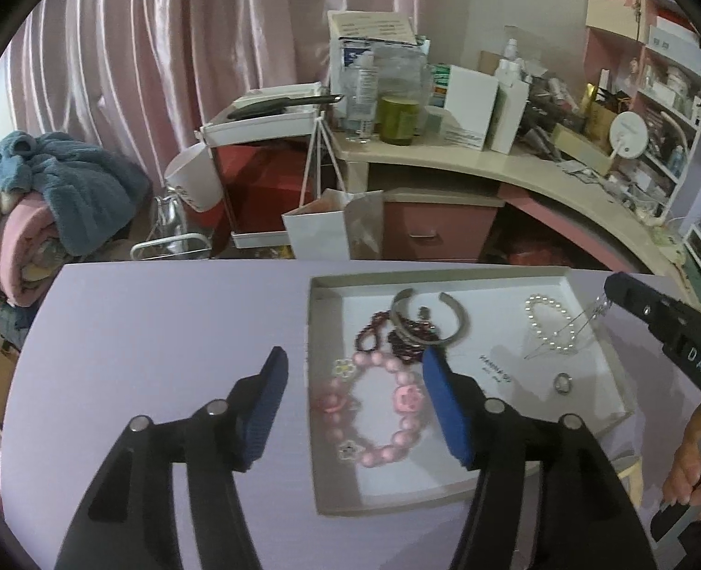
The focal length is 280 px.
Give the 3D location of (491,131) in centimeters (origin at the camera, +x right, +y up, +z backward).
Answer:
(34.1, 37.4, -55.1)

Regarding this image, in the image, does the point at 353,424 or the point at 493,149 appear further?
the point at 493,149

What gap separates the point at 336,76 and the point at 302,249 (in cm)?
38.5

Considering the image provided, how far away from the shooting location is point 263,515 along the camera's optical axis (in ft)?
0.456

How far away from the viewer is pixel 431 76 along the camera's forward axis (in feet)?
1.531

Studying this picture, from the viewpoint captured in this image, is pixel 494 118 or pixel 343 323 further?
pixel 494 118

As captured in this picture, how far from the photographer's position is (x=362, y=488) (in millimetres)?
156

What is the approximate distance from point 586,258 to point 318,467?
100.9 centimetres

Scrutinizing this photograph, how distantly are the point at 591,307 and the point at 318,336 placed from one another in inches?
12.94

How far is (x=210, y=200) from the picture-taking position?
0.452 m

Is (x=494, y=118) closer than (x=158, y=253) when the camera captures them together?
Yes

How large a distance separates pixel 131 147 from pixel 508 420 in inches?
44.00

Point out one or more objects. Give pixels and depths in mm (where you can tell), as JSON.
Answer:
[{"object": "yellow strap", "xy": [628, 470]}, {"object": "grey tray", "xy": [311, 396], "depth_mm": 179}, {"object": "ring", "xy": [563, 383]}, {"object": "chain", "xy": [587, 313]}, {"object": "lilac table", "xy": [150, 332], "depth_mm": 228}, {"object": "silver cuff", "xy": [458, 314], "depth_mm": 244}]

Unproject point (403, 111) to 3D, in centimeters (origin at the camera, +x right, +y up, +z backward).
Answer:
(9.9, 33.3, -46.2)

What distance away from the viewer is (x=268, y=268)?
28.4 cm

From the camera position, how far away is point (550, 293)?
0.265 metres

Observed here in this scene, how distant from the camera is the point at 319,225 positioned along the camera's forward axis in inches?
19.56

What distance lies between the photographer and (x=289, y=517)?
0.140 metres
